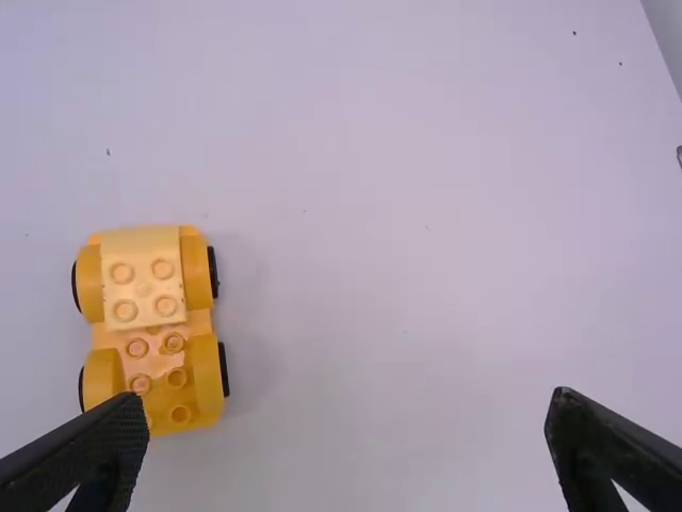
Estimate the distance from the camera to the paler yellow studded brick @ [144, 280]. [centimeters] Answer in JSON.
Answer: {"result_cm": 17.7}
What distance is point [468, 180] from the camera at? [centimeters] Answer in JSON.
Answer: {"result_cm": 27.6}
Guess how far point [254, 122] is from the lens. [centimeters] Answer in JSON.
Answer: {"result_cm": 24.3}
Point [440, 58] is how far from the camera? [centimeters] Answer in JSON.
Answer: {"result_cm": 28.9}
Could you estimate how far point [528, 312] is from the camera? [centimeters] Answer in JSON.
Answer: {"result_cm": 26.9}
